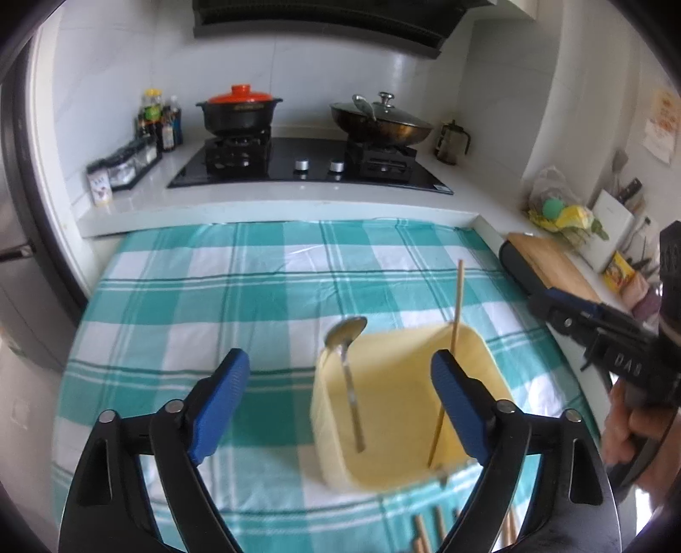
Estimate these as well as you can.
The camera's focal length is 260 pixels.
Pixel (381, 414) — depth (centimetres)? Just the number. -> 28
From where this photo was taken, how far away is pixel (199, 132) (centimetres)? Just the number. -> 79
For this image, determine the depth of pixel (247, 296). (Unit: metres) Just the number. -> 0.38
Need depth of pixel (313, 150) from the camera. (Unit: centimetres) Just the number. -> 76
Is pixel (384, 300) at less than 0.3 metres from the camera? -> No
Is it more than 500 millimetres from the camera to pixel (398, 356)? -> No
